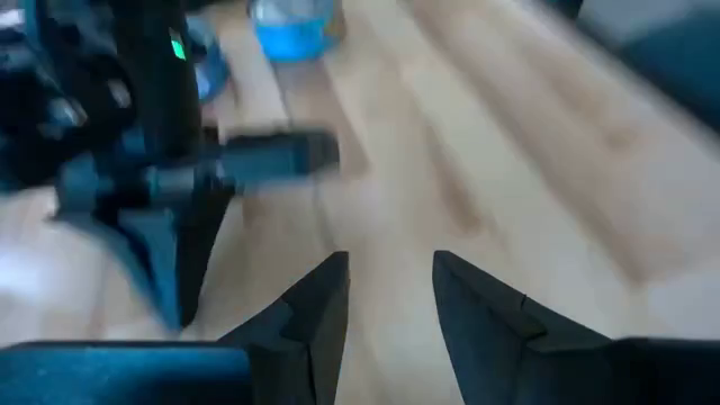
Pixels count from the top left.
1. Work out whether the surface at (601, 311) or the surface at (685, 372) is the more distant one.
surface at (601, 311)
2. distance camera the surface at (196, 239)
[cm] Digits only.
17.8
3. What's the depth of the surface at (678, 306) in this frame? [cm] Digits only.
16.4
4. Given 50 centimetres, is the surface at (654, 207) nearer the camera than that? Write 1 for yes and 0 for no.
1
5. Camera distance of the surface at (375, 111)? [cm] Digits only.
26.9
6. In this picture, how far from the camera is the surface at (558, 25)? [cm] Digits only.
29.4
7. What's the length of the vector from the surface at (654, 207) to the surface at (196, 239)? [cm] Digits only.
23.8
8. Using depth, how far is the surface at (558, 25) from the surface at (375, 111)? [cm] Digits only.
17.1
